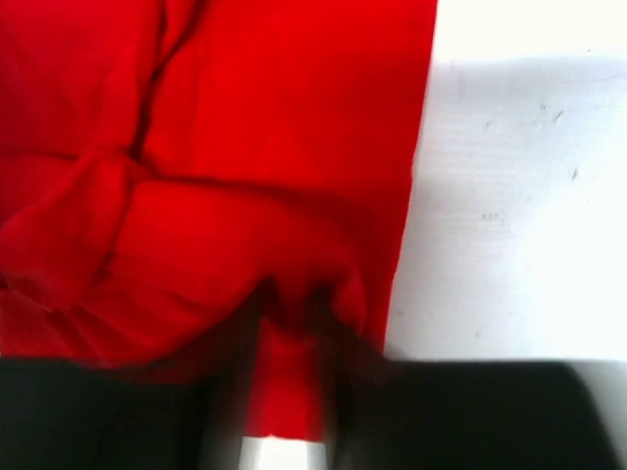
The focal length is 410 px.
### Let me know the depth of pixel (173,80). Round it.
16 cm, roughly.

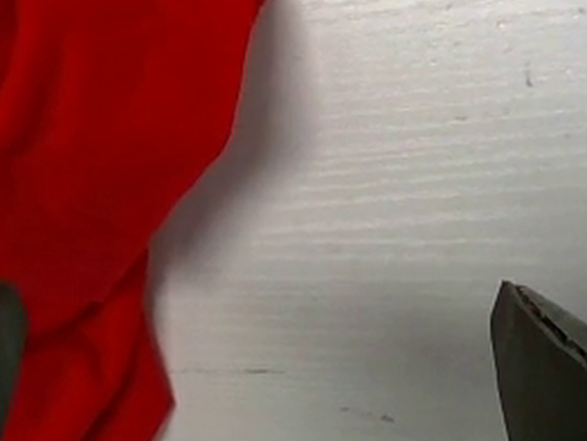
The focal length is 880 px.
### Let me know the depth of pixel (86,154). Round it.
20 cm, roughly.

